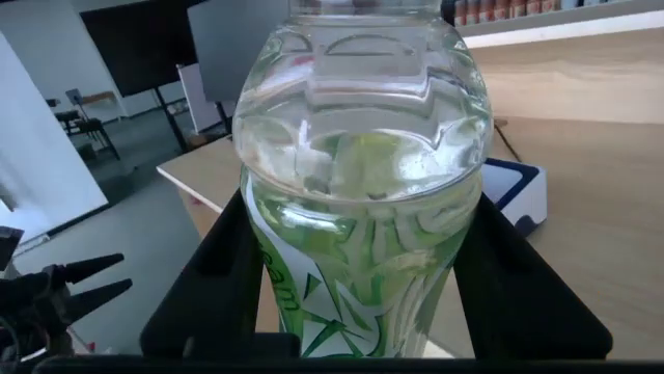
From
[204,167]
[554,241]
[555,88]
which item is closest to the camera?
[554,241]

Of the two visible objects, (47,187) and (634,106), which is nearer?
(634,106)

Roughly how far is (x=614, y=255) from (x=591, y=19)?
1.034 ft

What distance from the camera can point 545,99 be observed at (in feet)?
2.019

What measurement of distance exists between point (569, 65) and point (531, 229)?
0.357 m

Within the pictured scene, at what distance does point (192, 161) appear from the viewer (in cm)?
97.3

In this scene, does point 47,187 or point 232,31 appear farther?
point 47,187

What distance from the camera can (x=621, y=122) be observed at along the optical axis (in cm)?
54.1

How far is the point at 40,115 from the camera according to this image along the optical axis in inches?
111.71

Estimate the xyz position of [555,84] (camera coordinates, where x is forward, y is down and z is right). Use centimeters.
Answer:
(59.1, -18.0, 39.4)

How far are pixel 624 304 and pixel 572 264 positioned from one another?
0.054 metres

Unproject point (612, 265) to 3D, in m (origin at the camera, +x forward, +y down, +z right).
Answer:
(0.317, 0.073, 0.265)

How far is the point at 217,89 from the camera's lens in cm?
112.1

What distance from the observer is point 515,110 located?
2.194 ft

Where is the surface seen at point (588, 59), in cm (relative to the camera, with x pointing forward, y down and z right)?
(53.7, -20.3, 41.1)

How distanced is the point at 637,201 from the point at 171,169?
0.971 metres

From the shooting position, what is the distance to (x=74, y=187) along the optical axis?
9.858 feet

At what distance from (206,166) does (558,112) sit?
2.605 feet

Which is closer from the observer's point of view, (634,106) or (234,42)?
(634,106)

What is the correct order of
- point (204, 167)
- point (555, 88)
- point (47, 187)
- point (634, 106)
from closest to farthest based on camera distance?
point (634, 106), point (555, 88), point (204, 167), point (47, 187)

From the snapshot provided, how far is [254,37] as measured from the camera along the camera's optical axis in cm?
93.6

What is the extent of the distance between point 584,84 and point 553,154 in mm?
152

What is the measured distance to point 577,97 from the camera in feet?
1.888
